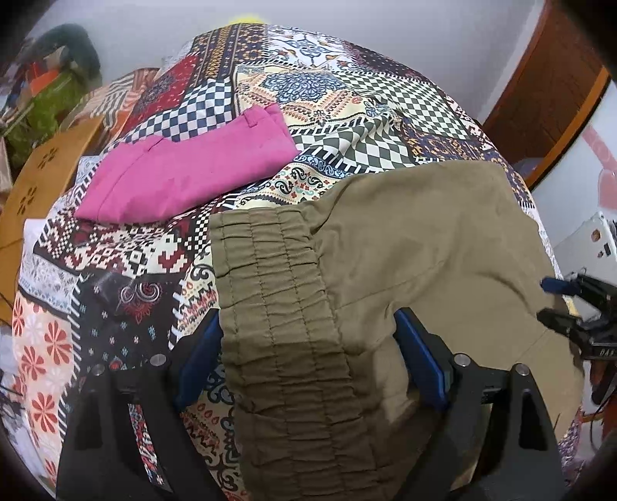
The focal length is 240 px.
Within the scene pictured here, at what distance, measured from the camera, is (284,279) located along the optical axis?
10.4cm

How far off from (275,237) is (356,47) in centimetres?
62.0

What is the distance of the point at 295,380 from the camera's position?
81 millimetres

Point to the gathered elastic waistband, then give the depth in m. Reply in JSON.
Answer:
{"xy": [278, 301], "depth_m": 0.098}

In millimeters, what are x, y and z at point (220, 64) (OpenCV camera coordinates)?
(-164, -338, 315)

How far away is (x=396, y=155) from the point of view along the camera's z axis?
9.30 inches

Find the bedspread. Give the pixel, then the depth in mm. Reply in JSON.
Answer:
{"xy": [347, 89], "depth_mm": 271}

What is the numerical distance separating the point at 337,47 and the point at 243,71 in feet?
0.904

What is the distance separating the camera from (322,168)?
0.188 m

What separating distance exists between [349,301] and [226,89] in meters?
0.358

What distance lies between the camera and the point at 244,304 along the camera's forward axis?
9.6 cm

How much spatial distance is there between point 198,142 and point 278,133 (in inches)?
4.53

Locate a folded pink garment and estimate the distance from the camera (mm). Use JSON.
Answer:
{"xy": [185, 173], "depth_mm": 208}

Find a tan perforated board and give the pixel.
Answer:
[42,180]

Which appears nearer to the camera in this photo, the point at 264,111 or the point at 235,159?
the point at 235,159

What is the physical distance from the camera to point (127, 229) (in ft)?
0.636

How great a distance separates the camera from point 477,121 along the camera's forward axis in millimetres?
1653

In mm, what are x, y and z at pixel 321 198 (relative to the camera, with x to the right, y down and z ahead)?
(7, -30, 141)

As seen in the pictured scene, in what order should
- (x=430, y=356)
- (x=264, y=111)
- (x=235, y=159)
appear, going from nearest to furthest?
(x=430, y=356) < (x=235, y=159) < (x=264, y=111)

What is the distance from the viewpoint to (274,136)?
238 millimetres

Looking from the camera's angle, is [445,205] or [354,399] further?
[445,205]
